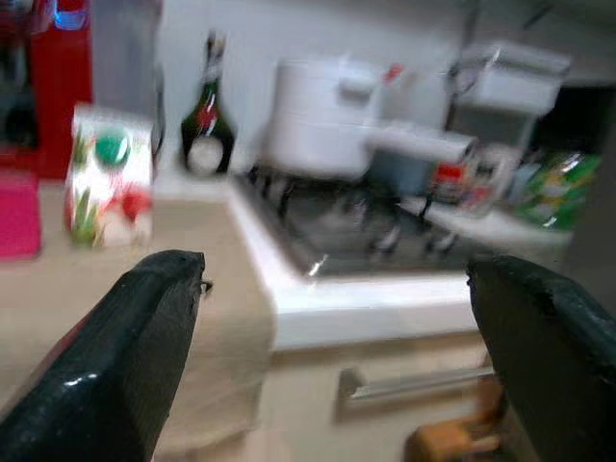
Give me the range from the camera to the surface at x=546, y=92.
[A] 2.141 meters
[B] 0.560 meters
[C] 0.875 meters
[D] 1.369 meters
C
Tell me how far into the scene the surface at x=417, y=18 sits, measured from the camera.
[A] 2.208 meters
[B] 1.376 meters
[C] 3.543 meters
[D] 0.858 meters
D
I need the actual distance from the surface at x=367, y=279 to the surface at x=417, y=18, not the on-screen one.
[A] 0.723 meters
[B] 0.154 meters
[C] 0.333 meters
A
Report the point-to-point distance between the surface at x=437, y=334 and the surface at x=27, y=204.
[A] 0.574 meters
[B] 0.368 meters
B
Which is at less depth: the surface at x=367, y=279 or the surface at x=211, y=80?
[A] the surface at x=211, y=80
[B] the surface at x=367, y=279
B
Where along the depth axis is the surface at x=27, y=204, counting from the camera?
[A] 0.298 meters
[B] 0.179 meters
A
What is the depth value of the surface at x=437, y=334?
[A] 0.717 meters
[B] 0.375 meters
B
